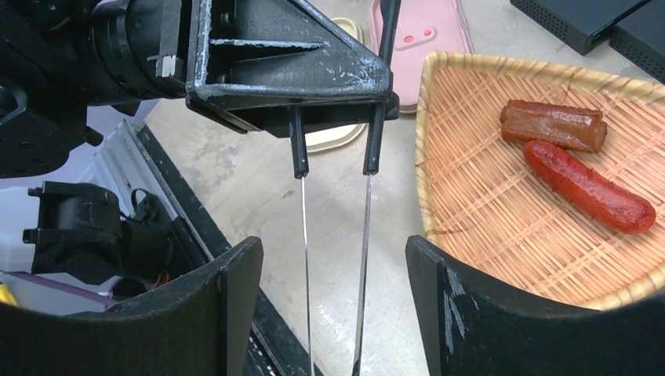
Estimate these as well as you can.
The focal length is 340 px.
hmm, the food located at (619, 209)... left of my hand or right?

Right

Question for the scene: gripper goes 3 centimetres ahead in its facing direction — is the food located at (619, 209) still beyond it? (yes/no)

Yes

